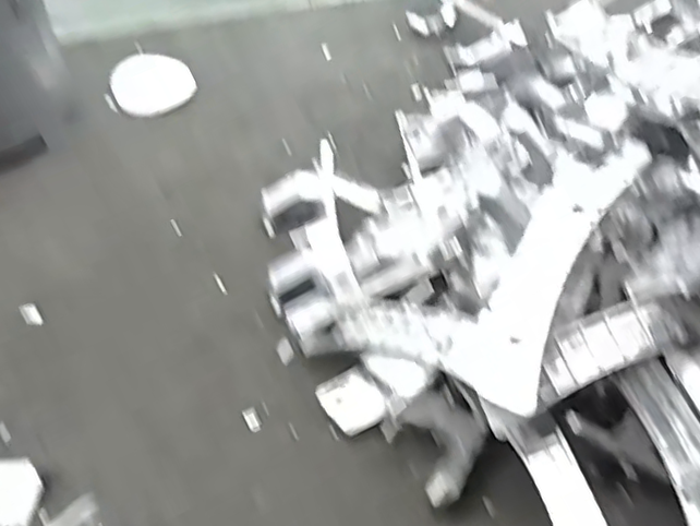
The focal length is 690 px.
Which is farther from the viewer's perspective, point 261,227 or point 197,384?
point 261,227

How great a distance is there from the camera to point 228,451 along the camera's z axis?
412mm

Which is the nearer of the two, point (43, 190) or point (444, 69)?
point (43, 190)

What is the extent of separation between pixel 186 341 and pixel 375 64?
34.3 cm

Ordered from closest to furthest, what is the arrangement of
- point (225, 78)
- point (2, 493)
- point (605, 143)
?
point (2, 493)
point (605, 143)
point (225, 78)

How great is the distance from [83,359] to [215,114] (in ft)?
0.841

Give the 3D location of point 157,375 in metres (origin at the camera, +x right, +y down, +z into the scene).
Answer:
(-0.125, 0.073, 0.444)

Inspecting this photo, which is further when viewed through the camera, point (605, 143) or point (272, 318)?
point (272, 318)

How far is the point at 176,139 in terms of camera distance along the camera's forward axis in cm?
58.3

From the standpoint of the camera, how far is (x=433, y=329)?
1.226 ft

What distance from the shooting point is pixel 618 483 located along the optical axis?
1.310 feet

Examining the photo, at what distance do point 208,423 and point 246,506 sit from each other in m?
0.059

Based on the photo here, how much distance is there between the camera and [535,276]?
0.352 metres

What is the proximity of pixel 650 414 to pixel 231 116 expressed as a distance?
1.386 ft

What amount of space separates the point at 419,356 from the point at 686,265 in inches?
5.59

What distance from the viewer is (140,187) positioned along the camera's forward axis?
54.6 cm

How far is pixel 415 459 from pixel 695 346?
16.7 centimetres

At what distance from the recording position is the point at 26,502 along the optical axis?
300mm

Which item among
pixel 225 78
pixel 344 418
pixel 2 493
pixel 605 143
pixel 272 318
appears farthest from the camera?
pixel 225 78

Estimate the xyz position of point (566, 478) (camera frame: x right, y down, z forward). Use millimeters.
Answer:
(115, 114, 364)

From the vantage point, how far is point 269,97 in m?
0.633

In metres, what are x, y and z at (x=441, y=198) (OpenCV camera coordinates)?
(0.058, -0.042, 0.438)

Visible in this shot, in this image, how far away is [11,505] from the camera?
297mm
